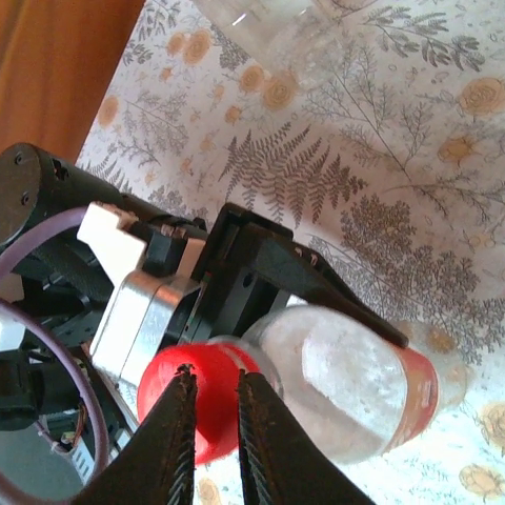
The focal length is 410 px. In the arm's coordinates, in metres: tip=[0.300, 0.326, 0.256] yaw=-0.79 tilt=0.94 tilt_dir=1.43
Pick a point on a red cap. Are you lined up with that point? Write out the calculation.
Red cap: pixel (218, 363)
Spot straight below the gripper: (217, 393)
Offset right in the image ≈ -0.001 m
Offset up in the image ≈ 0.007 m
Image right, in the arm's axes = (cos(yaw), sin(yaw)) = (cos(-0.79), sin(-0.79)) = (0.704, -0.710)
Image up, in the arm's axes = (-sin(yaw), cos(yaw)) = (0.710, 0.704)
Move = offset right * image right + offset up * image up = -0.001 * (0.704, -0.710) + 0.007 * (0.710, 0.704) = (0.004, 0.006) m
Target = tip + move = (0.300, 0.326) + (0.004, 0.006) = (0.304, 0.332) m
Length of the move = sqrt(0.004^2 + 0.006^2) = 0.007 m
Lined up (within 0.02 m)? 0.007 < 0.02, so yes
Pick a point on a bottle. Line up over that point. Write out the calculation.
Bottle: pixel (360, 394)
Spot straight below the gripper: (217, 393)
Offset right in the image ≈ 0.003 m
Offset up in the image ≈ -0.007 m
Image right, in the arm's axes = (cos(yaw), sin(yaw)) = (cos(-0.79), sin(-0.79)) = (0.704, -0.710)
Image up, in the arm's axes = (-sin(yaw), cos(yaw)) = (0.710, 0.704)
Move = offset right * image right + offset up * image up = 0.003 * (0.704, -0.710) + (-0.007) * (0.710, 0.704) = (-0.003, -0.007) m
Target = tip + move = (0.300, 0.326) + (-0.003, -0.007) = (0.297, 0.319) m
Length of the move = sqrt((-0.003)^2 + (-0.007)^2) = 0.008 m
Lined up before moving (within 0.02 m)? 0.008 < 0.02, so yes
